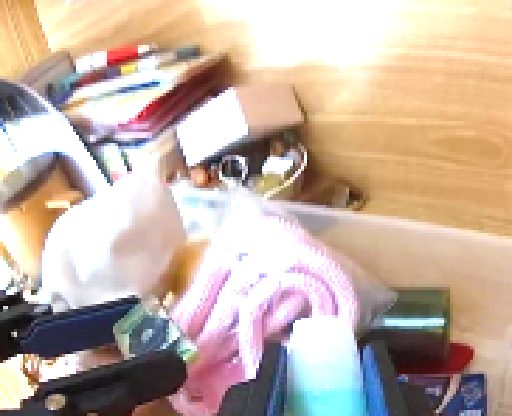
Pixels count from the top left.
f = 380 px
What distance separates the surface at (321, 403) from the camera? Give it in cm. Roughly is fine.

About 10 centimetres

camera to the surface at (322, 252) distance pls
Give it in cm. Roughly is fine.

About 16 centimetres

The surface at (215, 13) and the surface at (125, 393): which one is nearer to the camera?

The surface at (125, 393)

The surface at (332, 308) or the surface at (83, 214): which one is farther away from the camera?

The surface at (83, 214)

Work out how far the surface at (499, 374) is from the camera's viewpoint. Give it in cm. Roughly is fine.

About 15 centimetres

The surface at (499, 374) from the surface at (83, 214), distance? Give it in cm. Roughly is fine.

About 23 centimetres

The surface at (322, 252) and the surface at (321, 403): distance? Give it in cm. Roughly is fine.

About 7 centimetres

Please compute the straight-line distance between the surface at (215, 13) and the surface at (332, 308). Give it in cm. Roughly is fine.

About 26 centimetres

